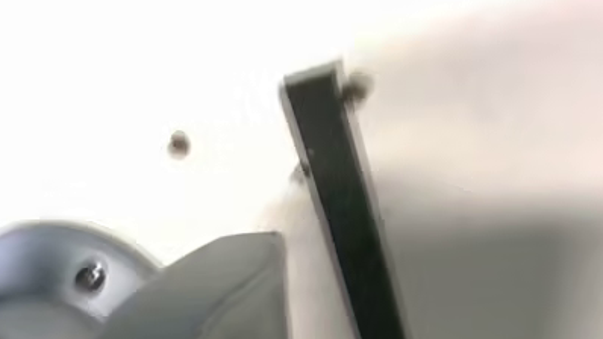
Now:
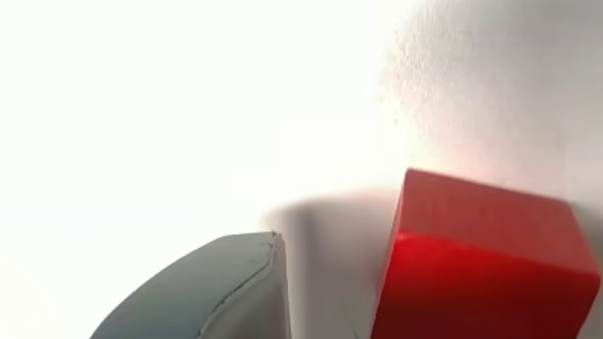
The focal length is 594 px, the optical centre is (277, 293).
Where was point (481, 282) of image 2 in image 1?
out of view
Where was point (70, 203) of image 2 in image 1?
out of view
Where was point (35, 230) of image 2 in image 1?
out of view
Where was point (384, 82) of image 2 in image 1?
out of view
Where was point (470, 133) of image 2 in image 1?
out of view
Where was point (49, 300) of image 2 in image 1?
out of view
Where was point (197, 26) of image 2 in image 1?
out of view
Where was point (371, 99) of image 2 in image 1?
out of view
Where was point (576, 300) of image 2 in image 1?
out of view
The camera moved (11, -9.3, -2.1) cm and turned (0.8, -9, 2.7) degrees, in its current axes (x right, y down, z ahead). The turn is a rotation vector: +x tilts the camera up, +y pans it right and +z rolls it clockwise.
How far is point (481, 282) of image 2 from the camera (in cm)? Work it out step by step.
Same point in image 1: out of view, so can't triangulate
Depth by eye ≈ 11.2 cm
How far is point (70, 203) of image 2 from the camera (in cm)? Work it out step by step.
Same point in image 1: out of view, so can't triangulate
Depth by eye ≈ 18.1 cm
